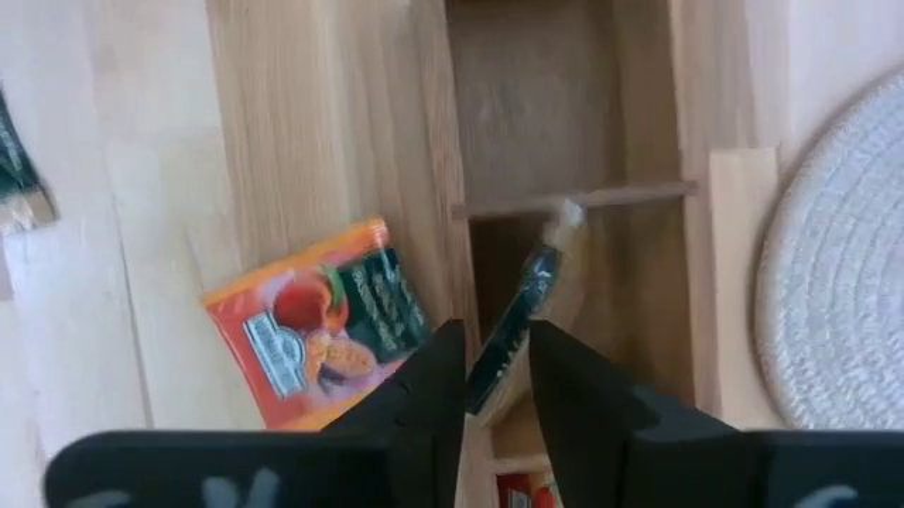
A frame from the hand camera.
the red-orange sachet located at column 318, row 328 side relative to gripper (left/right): left
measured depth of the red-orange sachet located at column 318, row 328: 17.2 cm
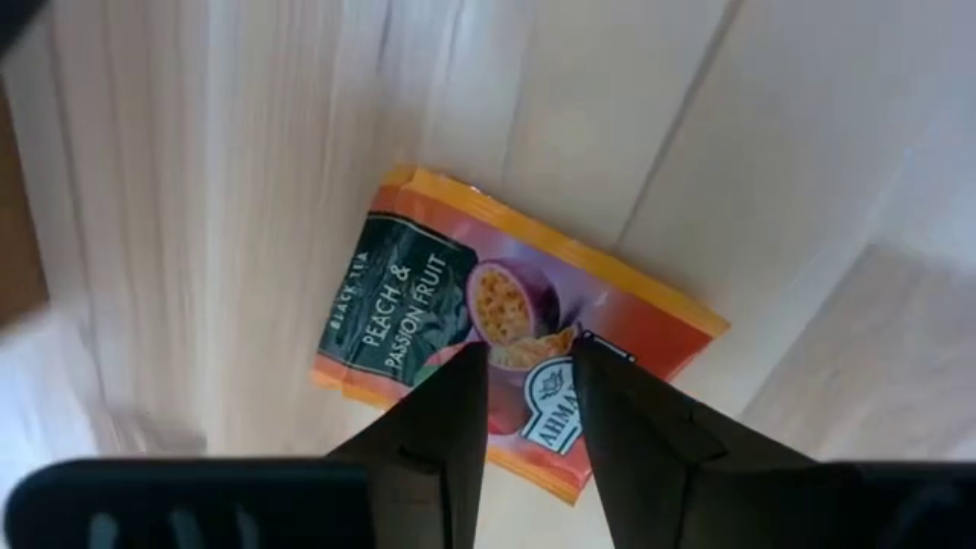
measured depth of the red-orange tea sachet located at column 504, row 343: 10.1 cm
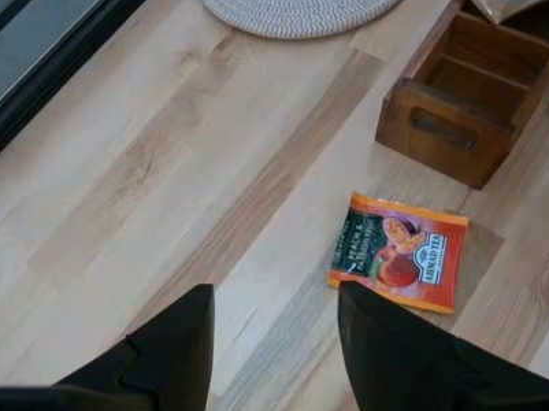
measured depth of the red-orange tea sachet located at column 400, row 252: 27.8 cm
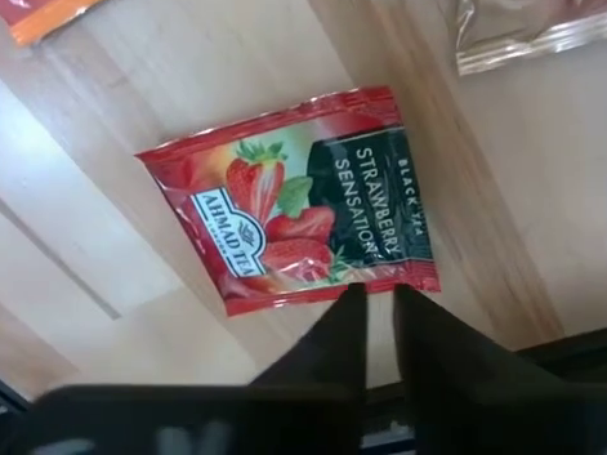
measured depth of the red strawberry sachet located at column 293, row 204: 12.3 cm
